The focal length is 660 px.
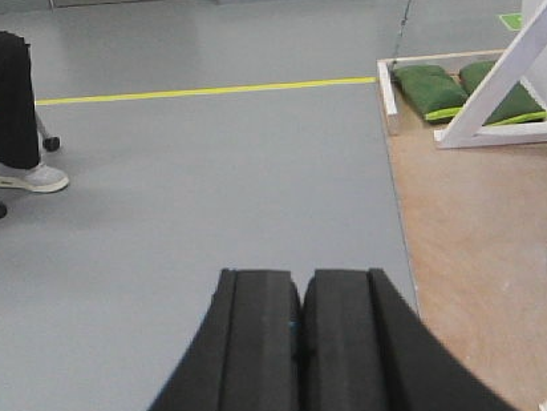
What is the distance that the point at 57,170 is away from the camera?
2208mm

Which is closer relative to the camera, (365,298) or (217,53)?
(365,298)

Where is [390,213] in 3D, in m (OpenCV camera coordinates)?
(0.329, 0.023, 1.834)

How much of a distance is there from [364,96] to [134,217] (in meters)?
1.071

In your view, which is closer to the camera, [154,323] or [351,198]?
[154,323]

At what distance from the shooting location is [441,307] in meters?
1.471

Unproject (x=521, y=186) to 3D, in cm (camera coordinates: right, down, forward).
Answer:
(70.0, -5.2, 183.8)

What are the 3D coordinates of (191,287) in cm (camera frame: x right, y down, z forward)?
(-20.1, 20.2, 166.2)

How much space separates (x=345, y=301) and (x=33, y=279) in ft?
5.887

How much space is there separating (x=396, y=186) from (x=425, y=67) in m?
0.802

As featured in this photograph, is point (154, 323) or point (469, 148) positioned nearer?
point (154, 323)

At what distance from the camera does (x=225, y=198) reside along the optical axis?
201.2cm

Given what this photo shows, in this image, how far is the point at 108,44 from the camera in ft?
11.717

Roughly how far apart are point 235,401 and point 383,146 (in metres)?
2.142

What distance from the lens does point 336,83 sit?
8.918 ft

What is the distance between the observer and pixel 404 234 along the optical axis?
68.38 inches

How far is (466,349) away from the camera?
4.447 ft

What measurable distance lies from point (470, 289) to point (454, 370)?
148.8 centimetres

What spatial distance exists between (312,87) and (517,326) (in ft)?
5.126

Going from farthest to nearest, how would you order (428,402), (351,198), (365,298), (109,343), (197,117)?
(197,117), (351,198), (109,343), (365,298), (428,402)

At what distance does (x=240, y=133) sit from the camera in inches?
94.30

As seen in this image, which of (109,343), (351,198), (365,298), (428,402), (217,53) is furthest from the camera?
(217,53)

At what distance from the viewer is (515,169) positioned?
6.310 feet
